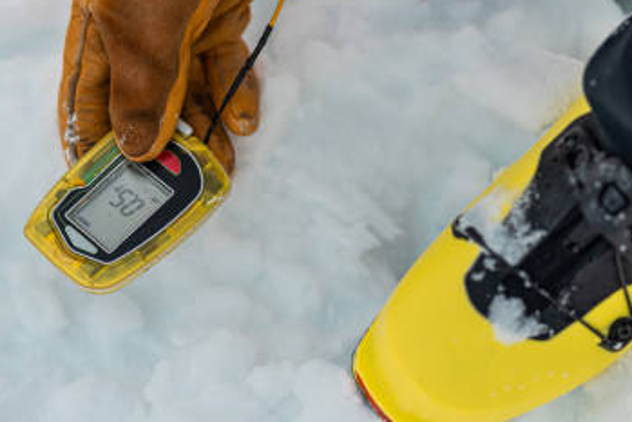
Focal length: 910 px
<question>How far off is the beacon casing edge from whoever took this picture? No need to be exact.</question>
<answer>51 centimeters.</answer>
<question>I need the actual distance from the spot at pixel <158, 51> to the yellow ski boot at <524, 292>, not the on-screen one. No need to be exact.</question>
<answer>24 centimeters.</answer>
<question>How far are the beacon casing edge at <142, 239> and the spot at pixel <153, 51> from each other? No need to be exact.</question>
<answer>10 centimeters.</answer>
